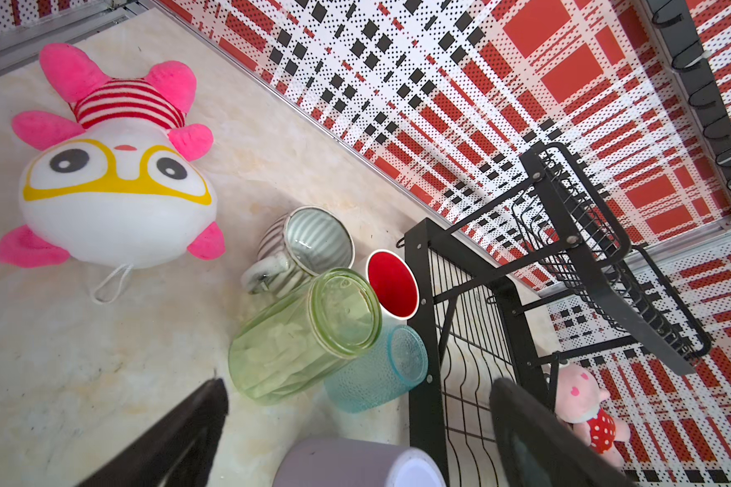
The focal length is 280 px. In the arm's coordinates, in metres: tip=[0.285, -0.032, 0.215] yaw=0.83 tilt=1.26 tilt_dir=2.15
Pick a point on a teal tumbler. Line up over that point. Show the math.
Teal tumbler: pixel (389, 370)
Where the gripper would land: (199, 448)
Offset right in the image ≈ 0.125 m
Offset up in the image ≈ 0.056 m
Image right, in the arm's axes = (cos(yaw), sin(yaw)) = (cos(0.83), sin(0.83)) = (0.675, 0.738)
Image up, in the arm's axes = (-sin(yaw), cos(yaw)) = (-0.738, 0.675)
Move = offset right · image right + offset up · image up = 0.125 · (0.675, 0.738) + 0.056 · (-0.738, 0.675) = (0.043, 0.130) m
Goal = tip + move = (0.285, -0.032) + (0.043, 0.130) = (0.328, 0.098) m
Distance to move = √(0.043² + 0.130²) = 0.137 m
Already lined up (within 0.02 m)? 0.137 ≥ 0.02, so no
